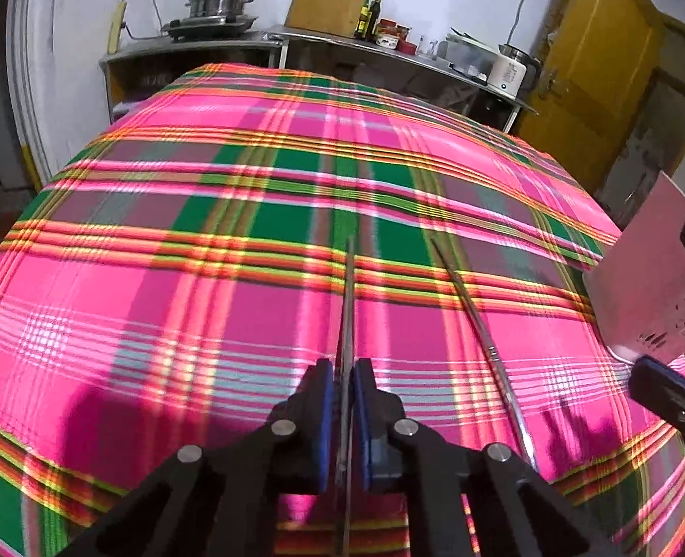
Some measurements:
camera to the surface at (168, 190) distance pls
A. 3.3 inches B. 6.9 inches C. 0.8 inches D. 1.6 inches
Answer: B.
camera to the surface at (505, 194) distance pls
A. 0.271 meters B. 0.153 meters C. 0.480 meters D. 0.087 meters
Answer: A.
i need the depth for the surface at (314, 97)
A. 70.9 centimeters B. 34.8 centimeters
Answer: B.
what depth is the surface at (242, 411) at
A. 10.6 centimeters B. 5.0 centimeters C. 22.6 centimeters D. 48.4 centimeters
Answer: A.
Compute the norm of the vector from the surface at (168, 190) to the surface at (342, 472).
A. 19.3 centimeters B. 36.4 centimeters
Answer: A.
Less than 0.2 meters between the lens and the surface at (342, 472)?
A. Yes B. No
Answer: A.
